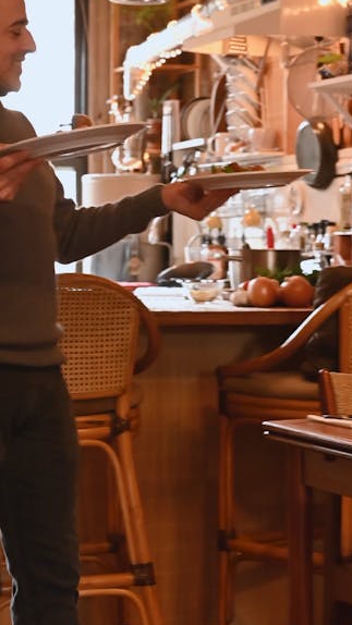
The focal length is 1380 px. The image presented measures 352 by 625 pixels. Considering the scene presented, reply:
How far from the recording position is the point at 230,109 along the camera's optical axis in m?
7.82

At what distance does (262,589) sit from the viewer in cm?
416

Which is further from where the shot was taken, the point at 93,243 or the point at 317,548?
the point at 317,548

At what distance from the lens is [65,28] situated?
30.6 feet

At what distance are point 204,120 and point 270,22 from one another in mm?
2082

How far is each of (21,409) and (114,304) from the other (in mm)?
1063

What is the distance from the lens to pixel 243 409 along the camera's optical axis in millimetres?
3813

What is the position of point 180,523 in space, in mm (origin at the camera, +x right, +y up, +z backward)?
(13, -617, -4061)

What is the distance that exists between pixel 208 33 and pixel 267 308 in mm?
3504

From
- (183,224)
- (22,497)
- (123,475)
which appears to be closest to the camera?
(22,497)

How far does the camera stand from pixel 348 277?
12.2 feet

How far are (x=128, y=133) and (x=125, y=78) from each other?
6.44 meters

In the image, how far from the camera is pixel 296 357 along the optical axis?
392 cm

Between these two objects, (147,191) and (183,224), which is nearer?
(147,191)

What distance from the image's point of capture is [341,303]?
3652 millimetres

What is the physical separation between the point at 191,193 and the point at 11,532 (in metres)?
0.75

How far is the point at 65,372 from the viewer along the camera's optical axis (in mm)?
3460

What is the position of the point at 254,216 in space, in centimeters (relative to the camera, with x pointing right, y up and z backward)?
(35, 43, -617)

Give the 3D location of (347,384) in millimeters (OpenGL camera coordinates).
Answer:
(359, -152, -2897)

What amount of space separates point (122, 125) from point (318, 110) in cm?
463

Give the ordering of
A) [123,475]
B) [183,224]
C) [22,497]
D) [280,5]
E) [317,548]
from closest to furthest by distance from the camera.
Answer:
[22,497], [123,475], [317,548], [280,5], [183,224]

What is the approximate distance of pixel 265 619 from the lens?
4.17 meters

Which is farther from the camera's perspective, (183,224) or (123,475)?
(183,224)
